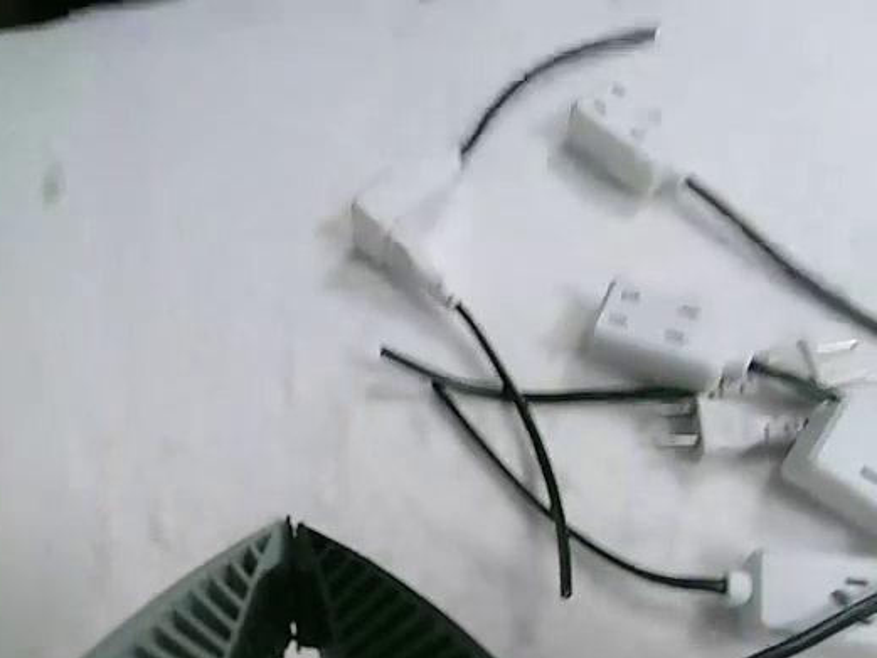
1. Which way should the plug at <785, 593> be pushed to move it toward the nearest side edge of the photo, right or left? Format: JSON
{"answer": "right"}
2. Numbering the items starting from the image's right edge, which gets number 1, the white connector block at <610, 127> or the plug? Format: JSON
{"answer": "the plug"}
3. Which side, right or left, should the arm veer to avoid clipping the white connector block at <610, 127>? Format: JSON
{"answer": "left"}
